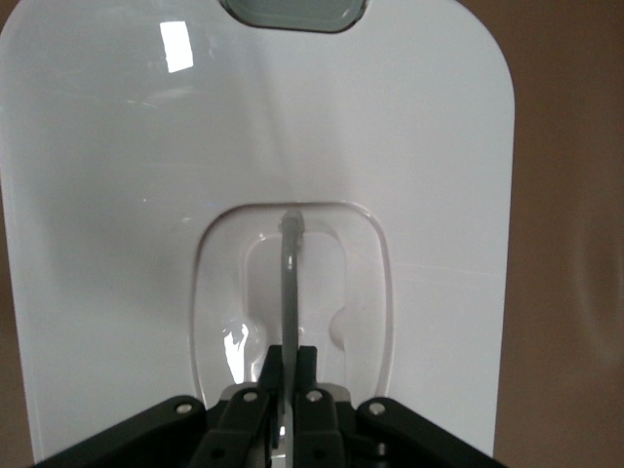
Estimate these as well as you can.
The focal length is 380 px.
Pixel [253, 414] vs pixel [506, 196], which is nearer the lens? Reply in plain English. Pixel [253, 414] is nearer the lens.
Identify whichever of pixel [247, 408] and pixel [484, 277] lies farther from the camera. Reply in plain English. Probably pixel [484, 277].
Between pixel [142, 260] and pixel [409, 429], what's closest to the camera? Reply in plain English. Pixel [409, 429] is the nearer one.
